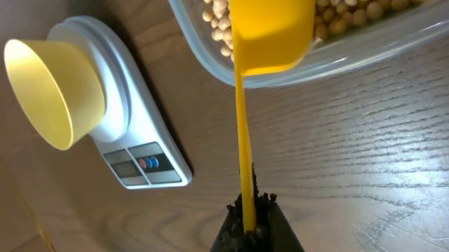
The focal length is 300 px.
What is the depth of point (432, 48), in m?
0.168
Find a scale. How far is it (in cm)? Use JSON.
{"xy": [135, 145], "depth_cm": 35.5}
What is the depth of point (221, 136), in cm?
29.6
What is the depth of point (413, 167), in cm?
20.0
